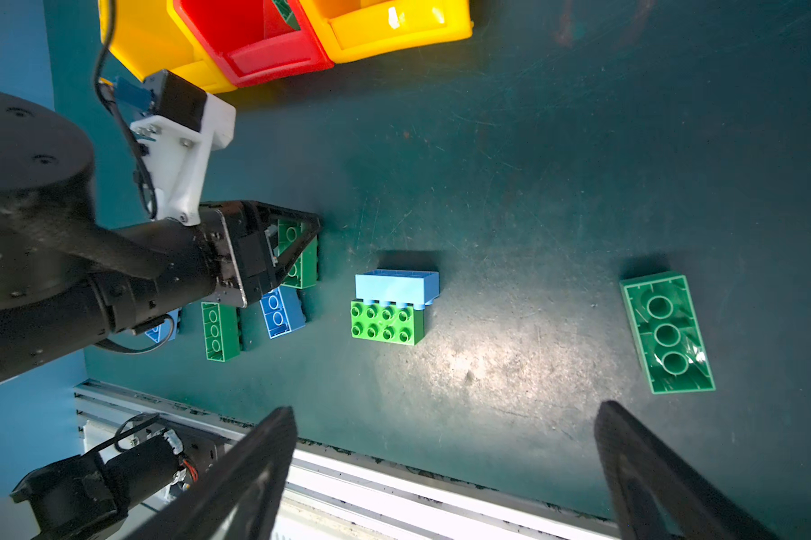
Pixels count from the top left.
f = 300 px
Which way do you tap the green brick seen at (668, 338), left or right in this view, to open the gap between it and the light blue lego seen at (401, 287)?
A) left
B) right
Answer:
B
Suppose the green brick seen at (668, 338) and a cup placed at the exact middle of the image trade positions. Which way does the green brick seen at (668, 338) travel, left or right?
A) right
B) left
Answer:
B
